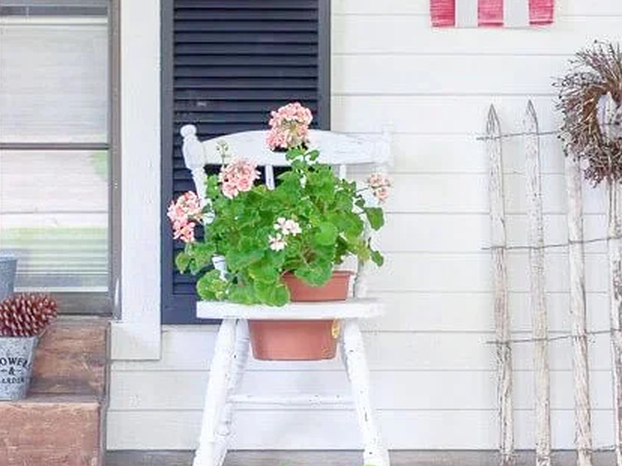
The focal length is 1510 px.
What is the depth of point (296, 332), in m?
3.795
